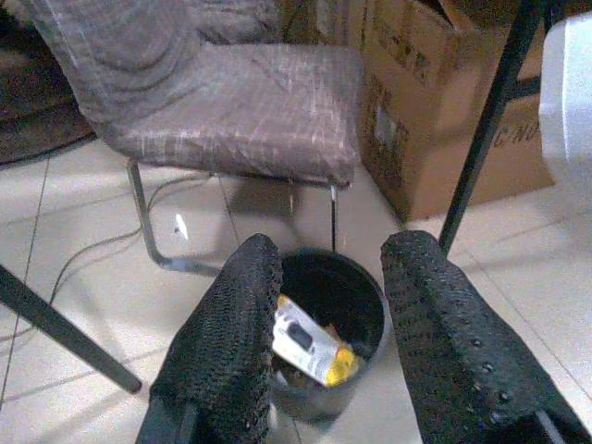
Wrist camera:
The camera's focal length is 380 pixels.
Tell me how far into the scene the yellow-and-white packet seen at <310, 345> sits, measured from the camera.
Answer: 69.1cm
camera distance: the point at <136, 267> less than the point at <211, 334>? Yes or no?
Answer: no
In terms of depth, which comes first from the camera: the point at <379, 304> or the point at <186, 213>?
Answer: the point at <379, 304>
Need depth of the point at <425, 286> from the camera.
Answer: 7.4cm
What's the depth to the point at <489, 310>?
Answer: 6.7cm
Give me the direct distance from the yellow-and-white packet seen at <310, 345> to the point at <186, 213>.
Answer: 56.3cm
